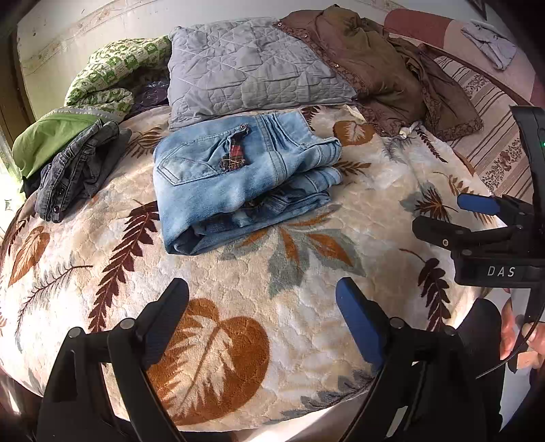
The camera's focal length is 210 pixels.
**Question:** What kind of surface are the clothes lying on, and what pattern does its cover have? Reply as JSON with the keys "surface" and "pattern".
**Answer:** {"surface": "bed", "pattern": "leaves"}

**Question:** Based on this photo, what's the distance between the leaf-patterned blanket at x=306, y=306 and the brown garment at x=374, y=68?
**Answer:** 52.5 centimetres

**Question:** The grey quilted pillow at x=245, y=68 and the spot at pixel x=257, y=297: distance?
**Answer:** 49.2 centimetres

**Question:** How far back from the lens is the spot at pixel x=248, y=73?
**Answer:** 40.9 centimetres

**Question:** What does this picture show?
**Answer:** Folded blue jeans lie on a bed with a leaf-patterned cover, with other fabrics piled around the far edge and black robotic grippers in the foreground and at the right.

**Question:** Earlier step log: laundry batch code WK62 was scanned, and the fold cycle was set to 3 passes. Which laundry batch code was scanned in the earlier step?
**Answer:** The laundry batch code scanned was WK62.

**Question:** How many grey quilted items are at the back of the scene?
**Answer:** Just one.

**Question:** depth from camera for the spot at pixel x=418, y=344
**Answer:** 5.4 centimetres

